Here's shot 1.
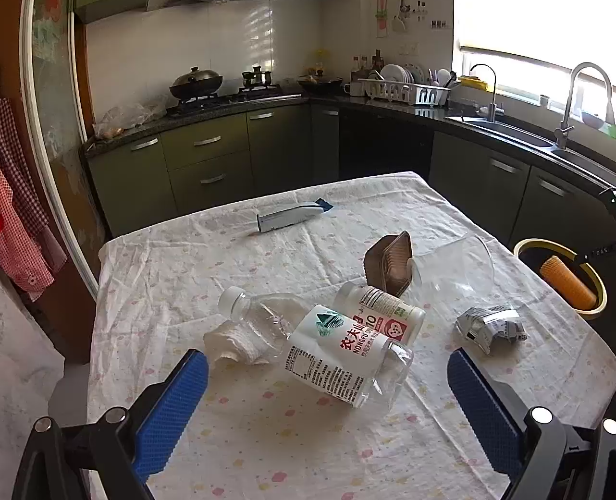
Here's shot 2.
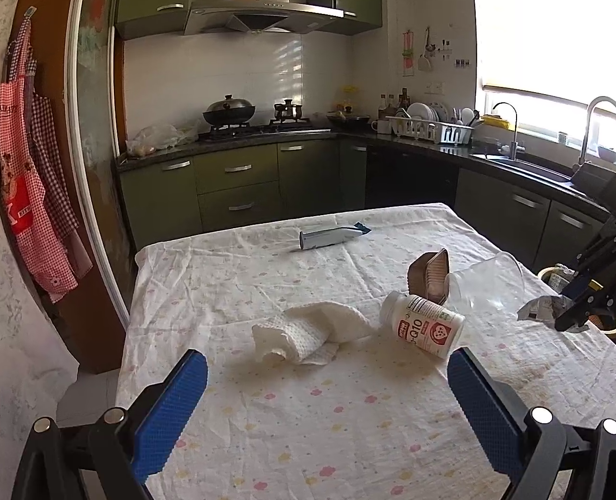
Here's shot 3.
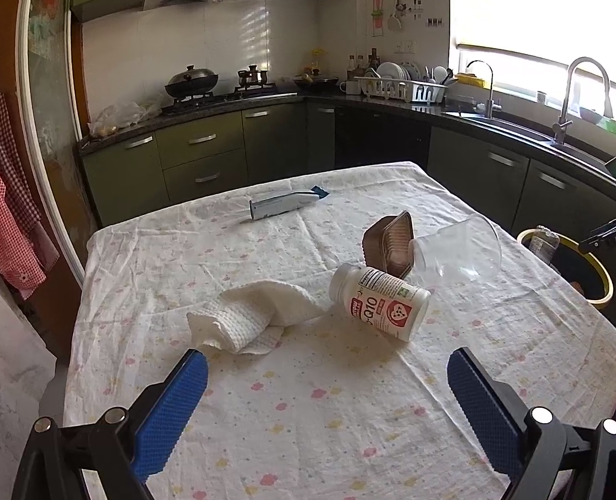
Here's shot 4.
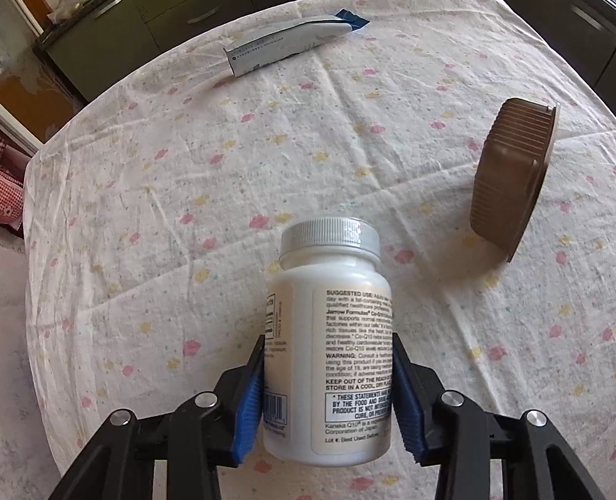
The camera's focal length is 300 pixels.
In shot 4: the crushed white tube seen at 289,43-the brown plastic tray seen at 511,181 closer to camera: the brown plastic tray
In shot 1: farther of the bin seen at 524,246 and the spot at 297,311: the bin seen at 524,246
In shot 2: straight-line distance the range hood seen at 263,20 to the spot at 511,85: 148.1cm
